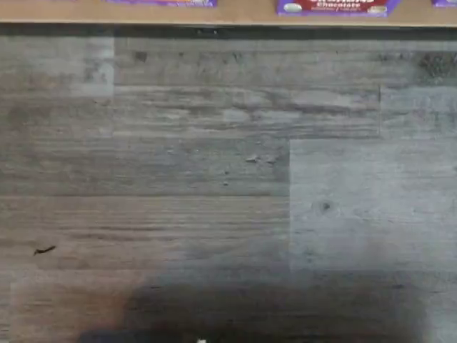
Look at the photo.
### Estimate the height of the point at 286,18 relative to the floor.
Its height is 6.8 centimetres.

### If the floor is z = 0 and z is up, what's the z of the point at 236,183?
Its height is 0.0 centimetres.

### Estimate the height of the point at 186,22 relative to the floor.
Its height is 6.7 centimetres.

